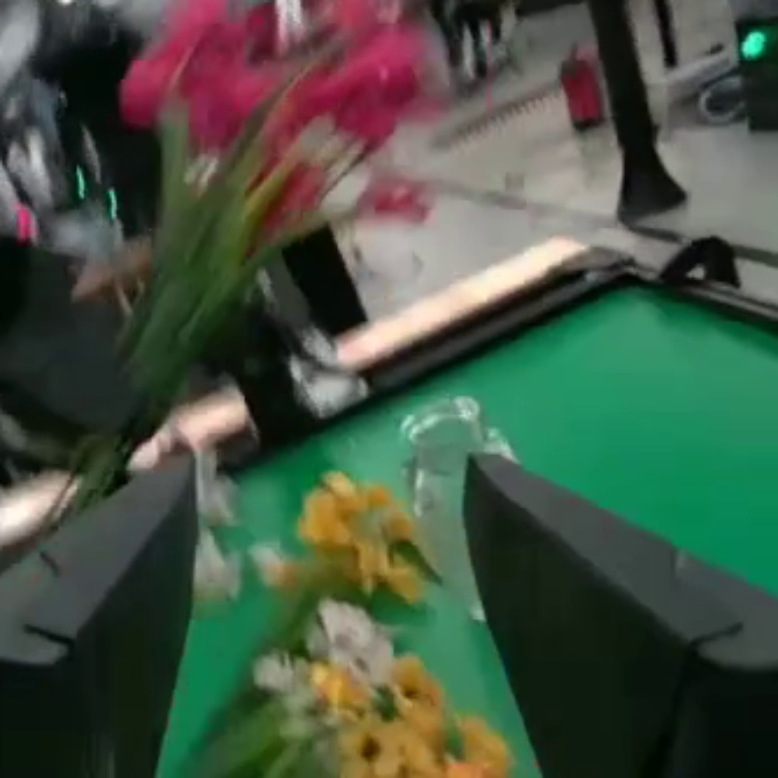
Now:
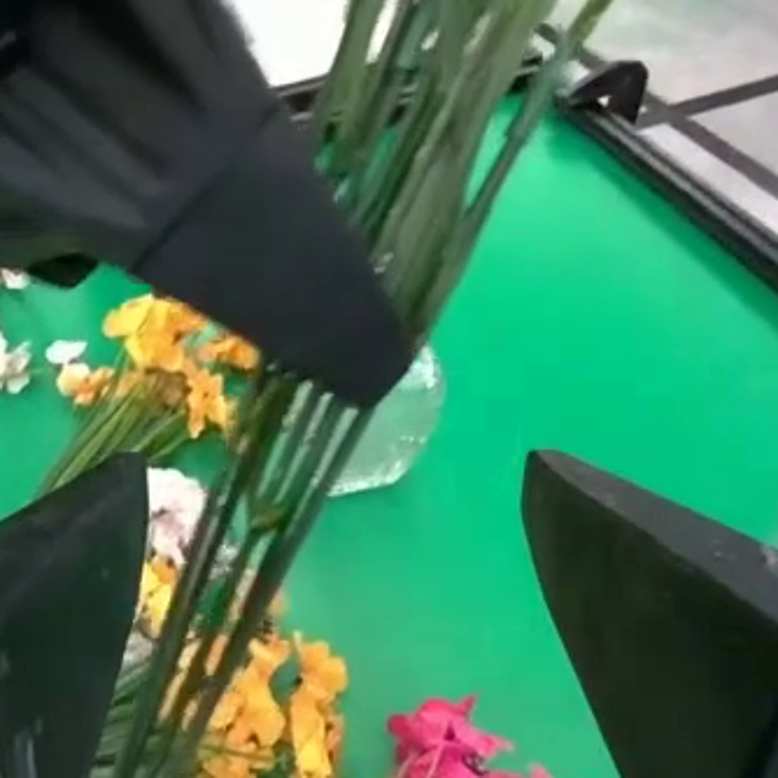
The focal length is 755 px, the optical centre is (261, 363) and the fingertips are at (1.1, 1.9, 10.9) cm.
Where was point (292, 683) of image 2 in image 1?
[458, 756]
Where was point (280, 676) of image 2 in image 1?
[447, 756]
